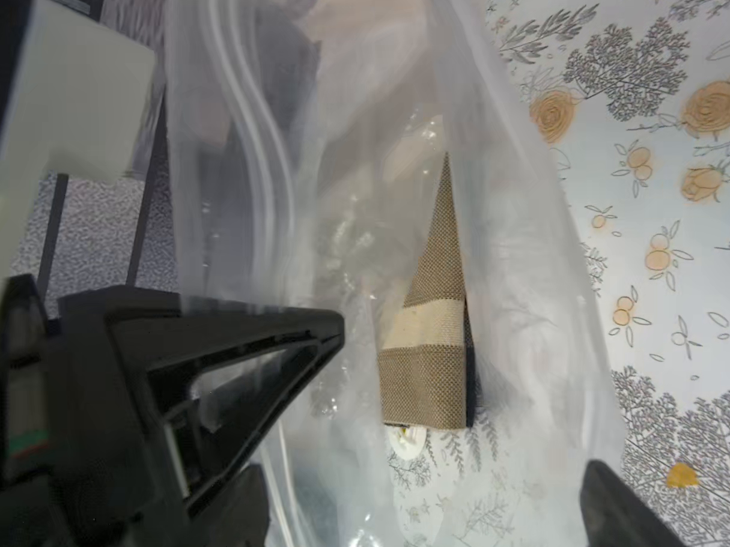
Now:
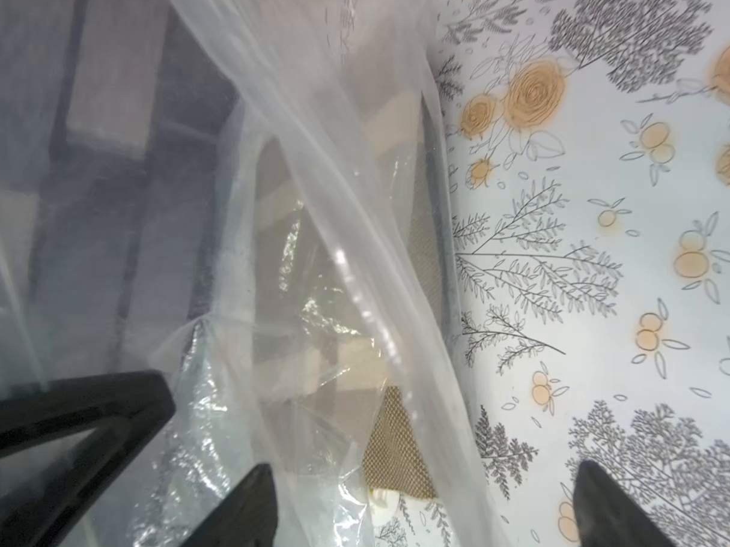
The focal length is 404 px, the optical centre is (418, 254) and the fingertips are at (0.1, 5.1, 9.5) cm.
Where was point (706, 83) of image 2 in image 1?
[679, 119]
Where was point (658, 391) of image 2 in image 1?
[626, 356]
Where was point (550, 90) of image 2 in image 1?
[562, 115]
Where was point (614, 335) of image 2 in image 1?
[598, 313]
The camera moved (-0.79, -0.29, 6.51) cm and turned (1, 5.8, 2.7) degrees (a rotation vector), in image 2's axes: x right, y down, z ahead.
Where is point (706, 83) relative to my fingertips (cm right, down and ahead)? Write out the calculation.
Same point in image 1: (679, 119)
Lens distortion: small
With the camera's turn undone = (679, 119) rotated by (-1, -5.8, -2.7) degrees = (617, 124)
Disparity in x = 617 - 706 = -89 px
Pixels from centre = 617 - 418 = 199 px
Depth = (focal length * move right - pixels from centre * move ahead) / disparity = (404 * (-0.79) - 199 * 6.51) / (-89) = (-319.16 - 1295.49) / (-89) = -1614.65 / (-89) = 18.1 cm
Right of the camera: about 12.9 cm
Down from the camera: about -7.2 cm
From the fingertips = (right, down, depth) - fingertips = (12.9, -7.2, 18.1) - (0.1, 5.1, 9.5) = (12.8, -12.3, 8.6) cm
Between the fingers? no
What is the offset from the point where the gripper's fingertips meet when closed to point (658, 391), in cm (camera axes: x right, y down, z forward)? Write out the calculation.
Same point in image 1: (626, 356)
Lens distortion: small
With the camera's turn undone = (626, 356) rotated by (-1, -5.8, -2.7) degrees = (582, 350)
Disparity in x = 582 - 658 = -76 px
Pixels from centre = 582 - 418 = 164 px
Depth = (focal length * move right - pixels from centre * move ahead) / disparity = (404 * (-0.79) - 164 * 6.51) / (-76) = (-319.16 - 1067.64) / (-76) = -1386.8 / (-76) = 18.2 cm
Right of the camera: about 10.8 cm
Down from the camera: about 5.8 cm
From the fingertips = (right, down, depth) - fingertips = (10.8, 5.8, 18.2) - (0.1, 5.1, 9.5) = (10.7, 0.7, 8.7) cm
Between the fingers? no
